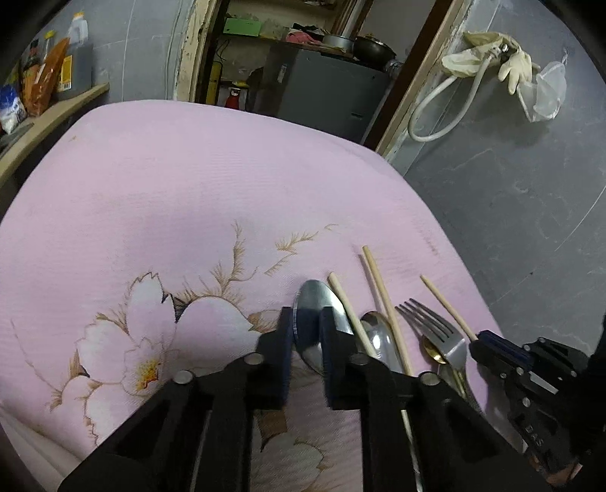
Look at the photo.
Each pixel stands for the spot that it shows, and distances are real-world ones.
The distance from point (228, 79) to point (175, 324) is 188 centimeters.
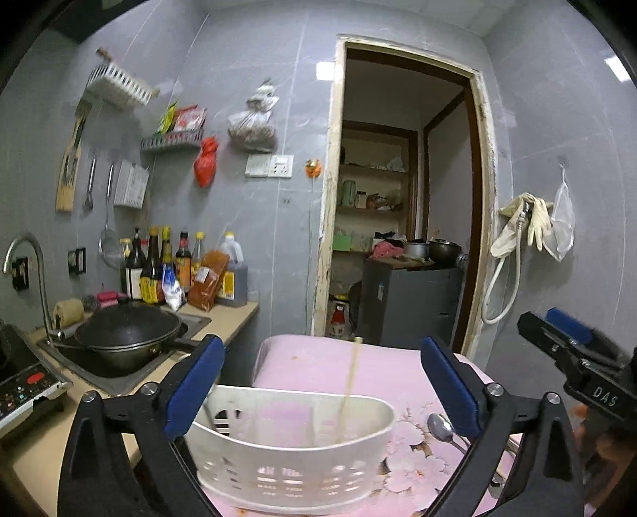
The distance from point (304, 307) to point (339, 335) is 101 centimeters.
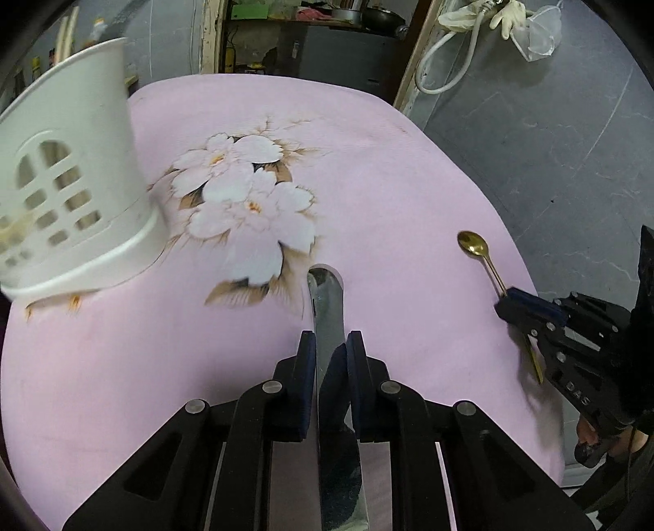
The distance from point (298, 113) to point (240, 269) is 23 centimeters.
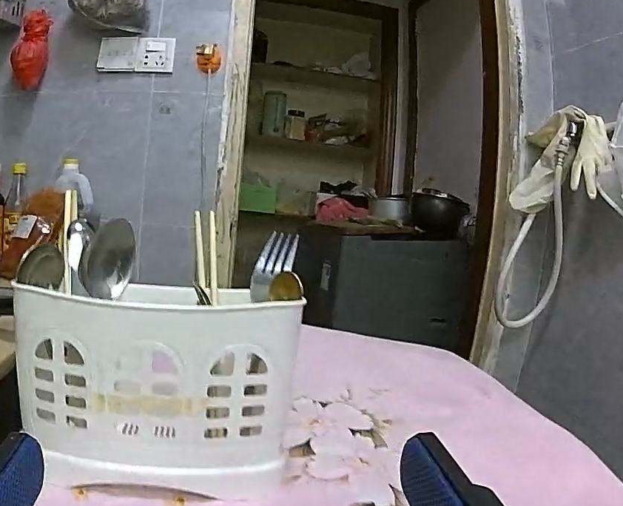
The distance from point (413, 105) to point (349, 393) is 197 centimeters.
